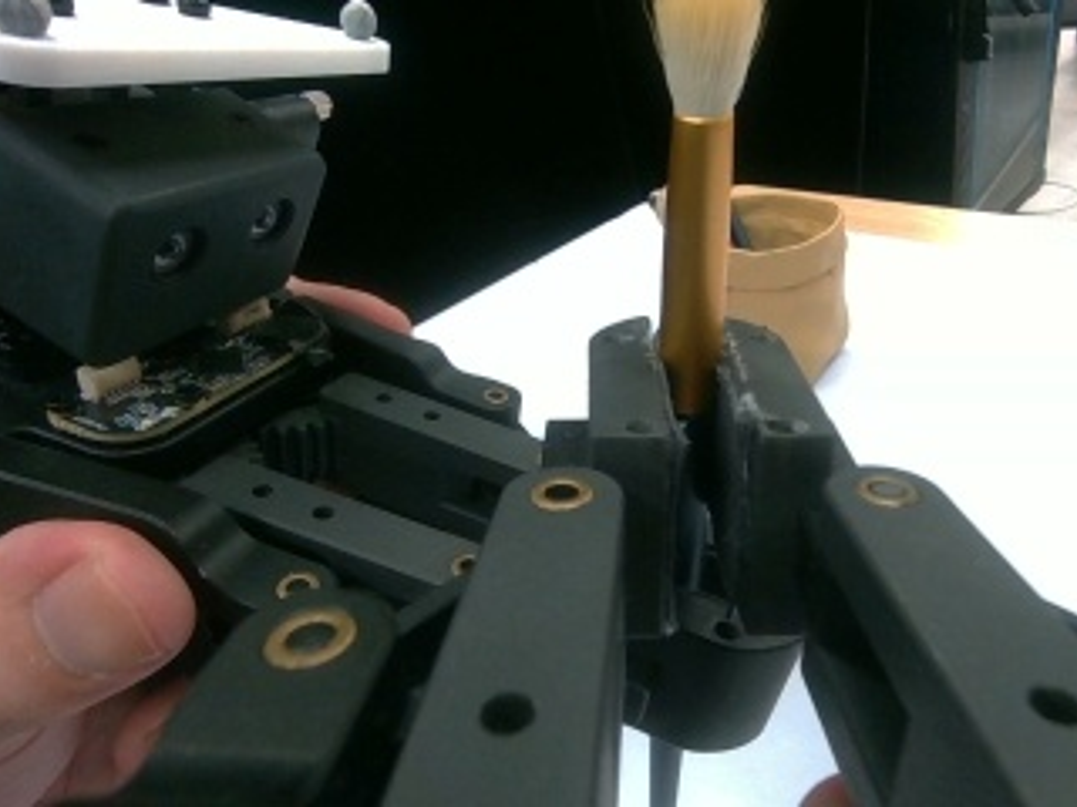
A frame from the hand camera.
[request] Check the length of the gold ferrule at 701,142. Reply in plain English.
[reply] Maybe 0.039 metres.
